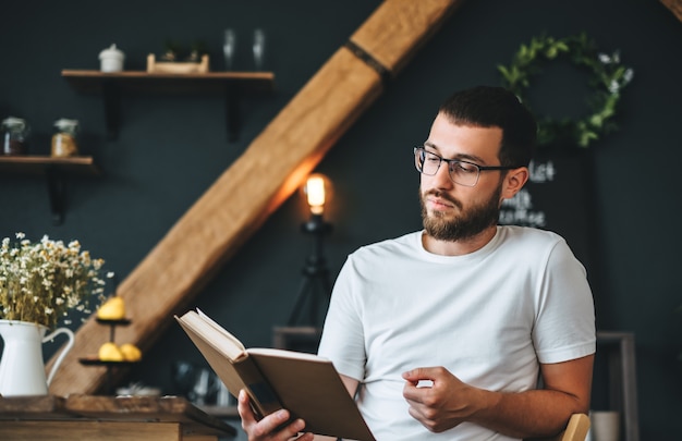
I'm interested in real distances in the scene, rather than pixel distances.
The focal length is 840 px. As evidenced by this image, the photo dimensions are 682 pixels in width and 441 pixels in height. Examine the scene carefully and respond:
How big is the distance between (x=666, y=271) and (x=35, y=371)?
3.03 m

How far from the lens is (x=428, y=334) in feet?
6.02

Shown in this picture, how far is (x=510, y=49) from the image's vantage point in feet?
13.6

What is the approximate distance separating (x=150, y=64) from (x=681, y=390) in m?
2.87

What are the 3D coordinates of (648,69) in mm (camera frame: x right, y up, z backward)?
(1514, 745, -4137)

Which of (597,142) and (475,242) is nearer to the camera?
(475,242)

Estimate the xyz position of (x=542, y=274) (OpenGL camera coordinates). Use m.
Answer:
(0.43, -0.12, -1.81)

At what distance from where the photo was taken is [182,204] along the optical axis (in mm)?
3959

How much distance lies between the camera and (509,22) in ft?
13.7

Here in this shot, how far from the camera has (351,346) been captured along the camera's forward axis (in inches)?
76.1

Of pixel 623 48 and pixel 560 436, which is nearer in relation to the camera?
pixel 560 436

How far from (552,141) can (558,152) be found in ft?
0.26

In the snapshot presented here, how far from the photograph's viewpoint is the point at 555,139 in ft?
13.2

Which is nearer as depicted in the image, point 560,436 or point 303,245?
point 560,436

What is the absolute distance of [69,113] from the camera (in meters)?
4.00

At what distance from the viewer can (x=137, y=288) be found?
12.1ft

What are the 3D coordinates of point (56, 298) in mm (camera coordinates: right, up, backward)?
(-733, -202, -2162)

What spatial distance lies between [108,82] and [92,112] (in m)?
0.21

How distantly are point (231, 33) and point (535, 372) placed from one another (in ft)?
8.41

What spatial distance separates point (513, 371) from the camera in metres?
1.79

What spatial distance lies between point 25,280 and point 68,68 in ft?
7.27
